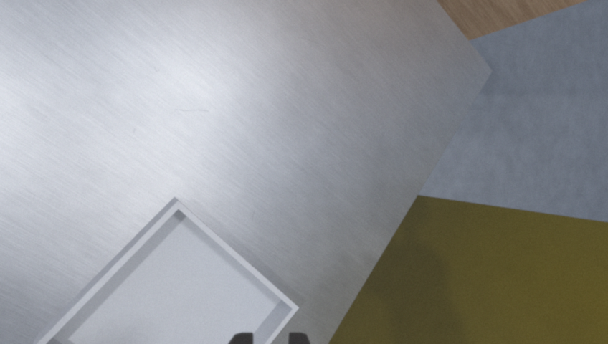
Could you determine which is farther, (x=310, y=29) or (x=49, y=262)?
(x=310, y=29)

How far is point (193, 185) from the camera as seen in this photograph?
0.32 m

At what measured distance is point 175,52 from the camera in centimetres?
31.1

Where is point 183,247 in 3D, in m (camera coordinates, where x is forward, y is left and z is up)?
(0.317, 0.101, -0.063)

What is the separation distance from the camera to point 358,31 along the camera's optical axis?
1.249 feet

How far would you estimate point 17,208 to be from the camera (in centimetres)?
27.2

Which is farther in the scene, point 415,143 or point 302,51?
point 415,143

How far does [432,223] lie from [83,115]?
0.80 m

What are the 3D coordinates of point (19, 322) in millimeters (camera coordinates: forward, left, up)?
(275, 207, -110)

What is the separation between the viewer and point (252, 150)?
34.1cm

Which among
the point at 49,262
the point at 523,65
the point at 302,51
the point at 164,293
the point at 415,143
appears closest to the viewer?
the point at 49,262

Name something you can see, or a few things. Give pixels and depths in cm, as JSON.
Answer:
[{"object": "tray", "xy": [173, 292], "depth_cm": 31.5}]

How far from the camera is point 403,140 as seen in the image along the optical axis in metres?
0.41

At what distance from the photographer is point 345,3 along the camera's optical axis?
37.3cm

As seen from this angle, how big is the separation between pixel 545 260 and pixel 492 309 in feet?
0.40

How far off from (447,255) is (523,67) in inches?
37.80

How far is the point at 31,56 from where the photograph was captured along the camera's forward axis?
27.1 centimetres

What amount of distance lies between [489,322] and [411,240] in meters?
0.29
